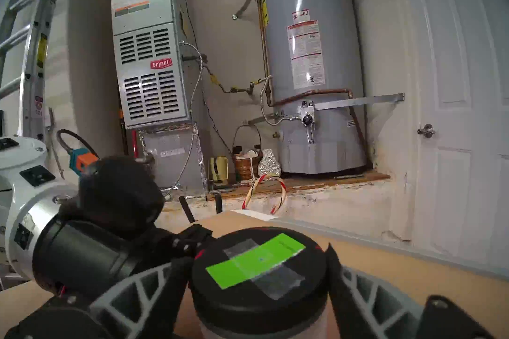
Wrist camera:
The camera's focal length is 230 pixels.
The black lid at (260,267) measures two inches across.
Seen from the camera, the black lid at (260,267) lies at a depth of four inches.
